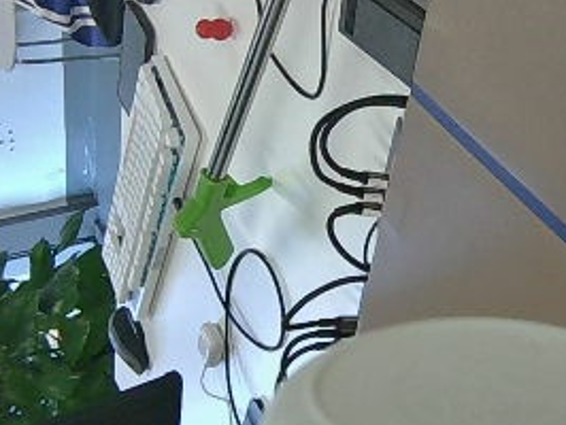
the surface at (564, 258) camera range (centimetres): 53
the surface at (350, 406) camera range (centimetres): 11
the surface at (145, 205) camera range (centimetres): 129
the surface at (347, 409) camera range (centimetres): 11
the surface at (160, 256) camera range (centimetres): 136
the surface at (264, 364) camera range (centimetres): 113
